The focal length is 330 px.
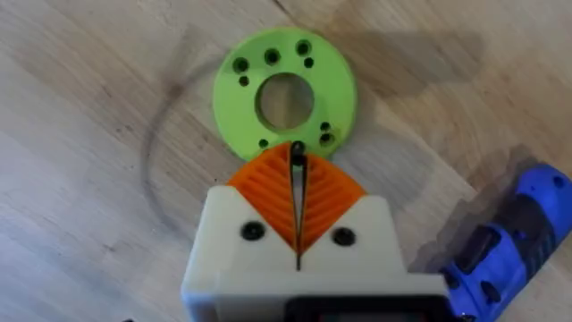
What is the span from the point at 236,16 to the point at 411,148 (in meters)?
0.150

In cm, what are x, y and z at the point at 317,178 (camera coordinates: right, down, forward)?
(1.5, 1.2, 17.6)

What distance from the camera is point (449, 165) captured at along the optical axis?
9.42 inches

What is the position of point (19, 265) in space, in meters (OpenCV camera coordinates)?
(-0.202, 0.081, 0.243)

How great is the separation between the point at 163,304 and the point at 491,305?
0.239m

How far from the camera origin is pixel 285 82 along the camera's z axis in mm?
214

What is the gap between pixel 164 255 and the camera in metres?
0.247

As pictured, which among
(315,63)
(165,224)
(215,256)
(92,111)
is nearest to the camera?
(215,256)

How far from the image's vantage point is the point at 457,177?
0.793 ft

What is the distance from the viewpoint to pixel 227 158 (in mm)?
231

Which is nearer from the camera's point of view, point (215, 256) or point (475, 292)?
point (215, 256)

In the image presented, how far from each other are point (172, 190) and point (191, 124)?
5.0 centimetres

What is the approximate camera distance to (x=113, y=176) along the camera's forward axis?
23.0 centimetres

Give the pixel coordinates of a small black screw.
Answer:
(297, 161)

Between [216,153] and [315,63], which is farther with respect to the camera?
[216,153]

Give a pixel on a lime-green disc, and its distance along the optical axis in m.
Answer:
(285, 94), 0.216 m

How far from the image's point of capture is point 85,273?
248mm

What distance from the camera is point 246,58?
0.645ft

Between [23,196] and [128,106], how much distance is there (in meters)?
0.101
